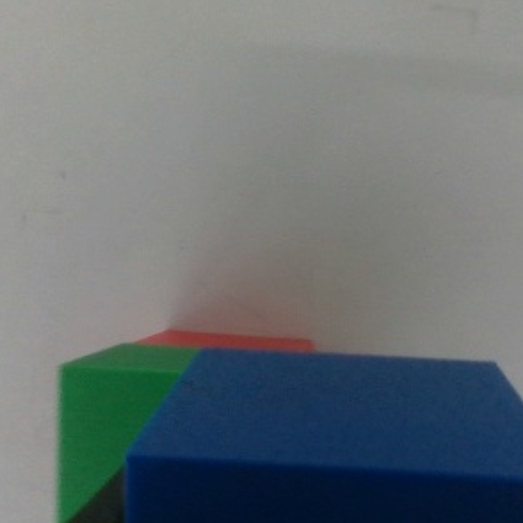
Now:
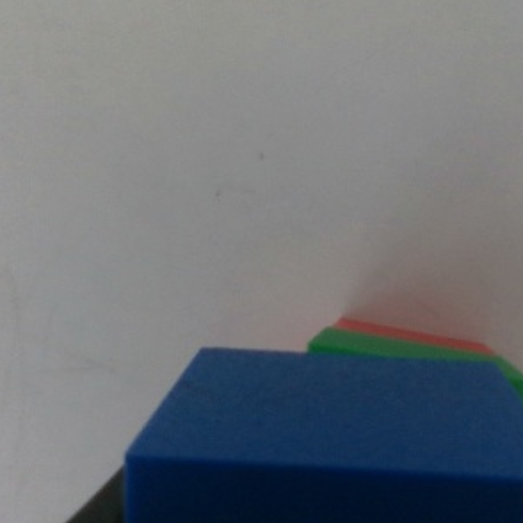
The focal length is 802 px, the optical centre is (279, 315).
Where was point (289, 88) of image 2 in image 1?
[85, 102]
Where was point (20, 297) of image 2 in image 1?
out of view
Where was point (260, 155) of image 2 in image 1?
[65, 174]
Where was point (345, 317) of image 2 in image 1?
[171, 328]
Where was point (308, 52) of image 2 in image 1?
[100, 64]
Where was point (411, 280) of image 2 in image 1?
[232, 284]
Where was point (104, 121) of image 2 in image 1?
out of view
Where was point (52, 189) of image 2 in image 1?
out of view
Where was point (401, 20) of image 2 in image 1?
[189, 23]
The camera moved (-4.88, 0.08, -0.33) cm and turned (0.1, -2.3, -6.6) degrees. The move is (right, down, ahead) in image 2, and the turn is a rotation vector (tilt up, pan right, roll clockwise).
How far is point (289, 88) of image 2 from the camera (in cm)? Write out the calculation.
Match in image 1: (85, 102)
Lens distortion: small
Corrected for the turn = (85, 102) rotated by (-0.1, 2.3, 6.6) degrees = (144, 86)
Disparity in x = 144 − 289 = -145 px
Pixels from centre = 144 − 279 = -135 px
Depth = (focal length × move right − pixels from centre × move ahead) / disparity = (802 × (-4.88) − (-135) × (-0.33)) / (-145) = (-3913.76 − 44.55) / (-145) = -3958.31 / (-145) = 27.3 cm
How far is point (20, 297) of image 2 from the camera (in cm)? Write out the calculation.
Match in image 1: out of view, so can't triangulate
Estimated depth ≈ 28.8 cm
